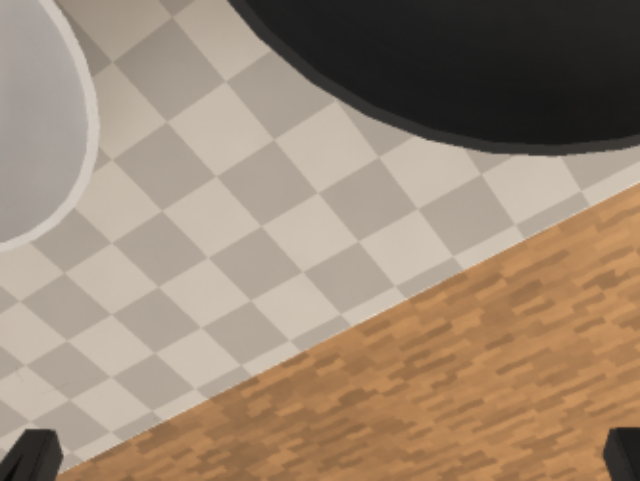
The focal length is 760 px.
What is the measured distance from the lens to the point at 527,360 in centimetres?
145.2

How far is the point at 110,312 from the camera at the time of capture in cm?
27.9

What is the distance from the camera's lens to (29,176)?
0.760 ft

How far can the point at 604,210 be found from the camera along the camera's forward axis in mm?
1248

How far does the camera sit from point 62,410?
312mm

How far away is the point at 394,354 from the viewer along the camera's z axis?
4.778 ft

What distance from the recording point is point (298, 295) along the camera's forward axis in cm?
27.1

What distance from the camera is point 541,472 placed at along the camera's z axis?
164.5cm

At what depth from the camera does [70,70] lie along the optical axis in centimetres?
20.8
